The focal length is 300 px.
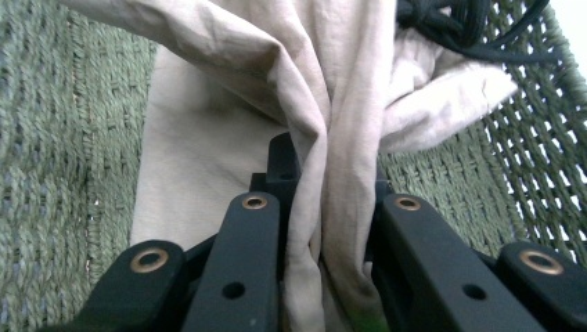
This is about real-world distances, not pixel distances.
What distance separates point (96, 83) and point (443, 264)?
211mm

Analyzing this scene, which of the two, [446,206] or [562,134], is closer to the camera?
[562,134]

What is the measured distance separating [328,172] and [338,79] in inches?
1.14

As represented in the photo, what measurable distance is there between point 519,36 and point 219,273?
203 millimetres

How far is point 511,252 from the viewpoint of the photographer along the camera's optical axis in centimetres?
6.1

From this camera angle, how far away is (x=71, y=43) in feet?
0.61

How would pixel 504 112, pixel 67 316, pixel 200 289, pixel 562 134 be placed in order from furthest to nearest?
pixel 504 112 > pixel 562 134 > pixel 67 316 > pixel 200 289

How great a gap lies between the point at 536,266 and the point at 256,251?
2.16 inches

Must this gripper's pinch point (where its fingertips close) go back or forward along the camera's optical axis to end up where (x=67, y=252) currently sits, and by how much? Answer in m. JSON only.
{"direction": "forward", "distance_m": 0.030}

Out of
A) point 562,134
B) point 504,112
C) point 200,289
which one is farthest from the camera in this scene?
point 504,112

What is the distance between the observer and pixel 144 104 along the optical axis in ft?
0.60

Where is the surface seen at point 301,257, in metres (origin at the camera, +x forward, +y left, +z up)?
(0.076, -0.002, -0.023)

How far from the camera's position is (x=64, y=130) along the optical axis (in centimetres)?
15.8

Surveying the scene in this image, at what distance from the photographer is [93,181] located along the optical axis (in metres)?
0.17

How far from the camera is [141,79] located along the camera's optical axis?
187mm

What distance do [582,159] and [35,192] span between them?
258 mm

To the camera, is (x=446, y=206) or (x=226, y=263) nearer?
(x=226, y=263)

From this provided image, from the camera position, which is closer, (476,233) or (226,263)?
(226,263)

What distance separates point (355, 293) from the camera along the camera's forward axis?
0.253ft

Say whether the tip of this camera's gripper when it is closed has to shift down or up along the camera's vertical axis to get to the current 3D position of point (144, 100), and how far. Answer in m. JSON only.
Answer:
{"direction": "up", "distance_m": 0.042}

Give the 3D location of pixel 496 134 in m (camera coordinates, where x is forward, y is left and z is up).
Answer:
(0.199, -0.135, 0.021)

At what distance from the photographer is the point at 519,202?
0.19 metres

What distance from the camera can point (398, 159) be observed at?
196 mm

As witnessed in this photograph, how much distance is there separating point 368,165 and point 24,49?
0.557ft

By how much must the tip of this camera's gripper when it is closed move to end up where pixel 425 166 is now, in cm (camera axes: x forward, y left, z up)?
(8.5, -7.7, 0.2)

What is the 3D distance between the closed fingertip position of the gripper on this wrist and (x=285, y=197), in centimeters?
3.2

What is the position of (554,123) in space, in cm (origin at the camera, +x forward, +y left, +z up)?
(16.1, -14.1, 2.3)
